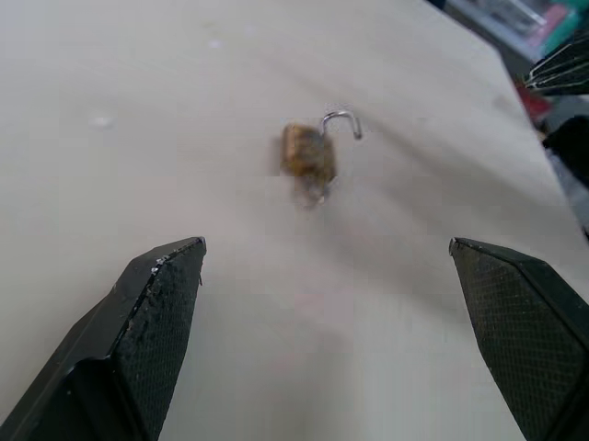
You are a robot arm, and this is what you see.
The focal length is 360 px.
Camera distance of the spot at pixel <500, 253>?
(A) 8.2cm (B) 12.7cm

(A)

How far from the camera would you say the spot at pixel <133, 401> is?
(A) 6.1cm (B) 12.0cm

(A)

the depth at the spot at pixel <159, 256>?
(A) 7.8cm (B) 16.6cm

(A)

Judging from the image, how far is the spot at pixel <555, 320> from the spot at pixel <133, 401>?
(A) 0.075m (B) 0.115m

(A)

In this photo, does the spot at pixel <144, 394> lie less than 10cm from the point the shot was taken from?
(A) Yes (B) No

(A)

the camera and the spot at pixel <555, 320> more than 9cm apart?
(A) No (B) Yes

(A)

